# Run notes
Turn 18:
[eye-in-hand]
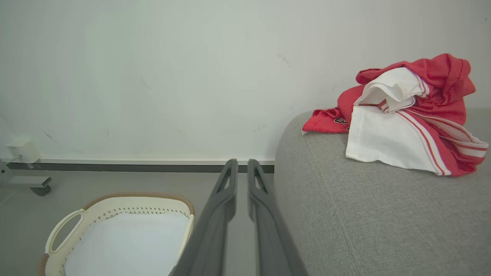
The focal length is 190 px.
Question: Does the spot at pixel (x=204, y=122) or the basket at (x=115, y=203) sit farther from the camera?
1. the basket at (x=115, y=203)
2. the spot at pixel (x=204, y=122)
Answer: 2. the spot at pixel (x=204, y=122)

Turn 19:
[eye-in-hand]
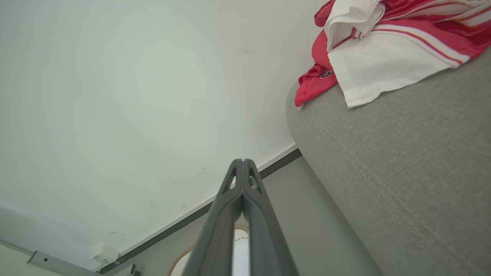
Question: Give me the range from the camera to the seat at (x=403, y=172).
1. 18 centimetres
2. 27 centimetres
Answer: 1. 18 centimetres

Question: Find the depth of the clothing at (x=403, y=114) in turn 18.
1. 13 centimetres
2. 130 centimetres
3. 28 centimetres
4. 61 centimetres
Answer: 3. 28 centimetres

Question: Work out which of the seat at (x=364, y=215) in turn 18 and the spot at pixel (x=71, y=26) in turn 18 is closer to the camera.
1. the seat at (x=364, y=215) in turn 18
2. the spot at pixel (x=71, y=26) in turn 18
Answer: 1. the seat at (x=364, y=215) in turn 18

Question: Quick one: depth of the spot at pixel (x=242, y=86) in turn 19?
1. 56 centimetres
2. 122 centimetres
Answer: 1. 56 centimetres

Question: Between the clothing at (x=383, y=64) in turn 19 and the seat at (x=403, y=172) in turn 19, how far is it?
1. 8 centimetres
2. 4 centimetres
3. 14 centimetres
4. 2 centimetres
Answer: 3. 14 centimetres

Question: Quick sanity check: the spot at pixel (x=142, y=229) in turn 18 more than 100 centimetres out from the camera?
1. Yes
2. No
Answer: 2. No

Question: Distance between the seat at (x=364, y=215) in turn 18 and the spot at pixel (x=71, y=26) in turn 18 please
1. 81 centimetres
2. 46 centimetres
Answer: 1. 81 centimetres

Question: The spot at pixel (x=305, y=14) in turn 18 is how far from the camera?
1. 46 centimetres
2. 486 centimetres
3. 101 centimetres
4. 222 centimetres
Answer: 1. 46 centimetres

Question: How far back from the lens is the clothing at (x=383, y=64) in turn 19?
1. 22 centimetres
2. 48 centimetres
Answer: 1. 22 centimetres

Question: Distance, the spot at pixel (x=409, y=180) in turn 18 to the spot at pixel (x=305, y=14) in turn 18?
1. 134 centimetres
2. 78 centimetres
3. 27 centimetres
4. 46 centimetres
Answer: 4. 46 centimetres

